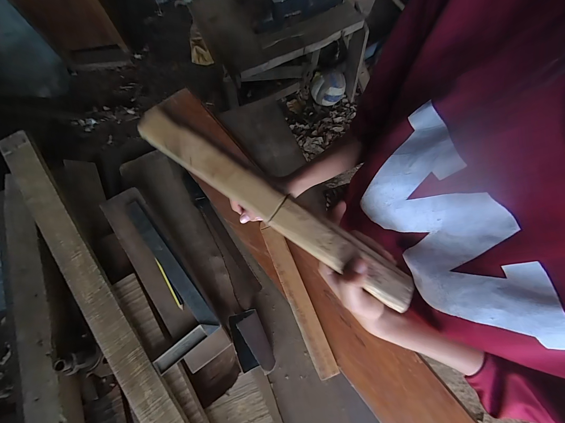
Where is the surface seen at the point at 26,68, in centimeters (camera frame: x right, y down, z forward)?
(-152.8, -85.4, 150.6)

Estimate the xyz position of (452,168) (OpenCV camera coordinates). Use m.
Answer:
(0.131, -0.033, 0.194)

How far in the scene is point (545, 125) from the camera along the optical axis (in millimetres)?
150

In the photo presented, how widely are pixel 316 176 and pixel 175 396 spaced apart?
1.428 feet

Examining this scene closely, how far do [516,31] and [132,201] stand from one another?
57.6 cm

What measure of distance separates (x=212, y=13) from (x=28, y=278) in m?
1.05

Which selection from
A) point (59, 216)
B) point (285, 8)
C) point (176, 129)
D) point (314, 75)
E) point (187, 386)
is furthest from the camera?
point (314, 75)

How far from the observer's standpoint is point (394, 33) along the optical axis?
279mm

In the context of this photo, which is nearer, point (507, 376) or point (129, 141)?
point (507, 376)

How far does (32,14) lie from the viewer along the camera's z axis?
1292mm

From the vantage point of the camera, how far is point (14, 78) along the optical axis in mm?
1507

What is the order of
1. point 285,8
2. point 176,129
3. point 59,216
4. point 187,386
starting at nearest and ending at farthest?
1. point 176,129
2. point 187,386
3. point 59,216
4. point 285,8

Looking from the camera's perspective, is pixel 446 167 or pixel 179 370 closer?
pixel 446 167

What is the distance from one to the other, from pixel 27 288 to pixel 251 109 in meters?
0.59

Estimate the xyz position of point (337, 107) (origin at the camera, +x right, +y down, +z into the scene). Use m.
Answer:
(0.345, -0.653, 1.580)

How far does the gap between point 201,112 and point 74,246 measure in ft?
1.32

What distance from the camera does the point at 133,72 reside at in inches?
63.53

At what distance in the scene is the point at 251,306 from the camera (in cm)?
50.5

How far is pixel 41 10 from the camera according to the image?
1.28 meters

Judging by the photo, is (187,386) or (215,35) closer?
(187,386)

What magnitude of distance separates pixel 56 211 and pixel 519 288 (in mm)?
675

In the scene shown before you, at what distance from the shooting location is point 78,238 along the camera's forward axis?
47.6 centimetres

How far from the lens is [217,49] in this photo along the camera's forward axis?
101.0 cm
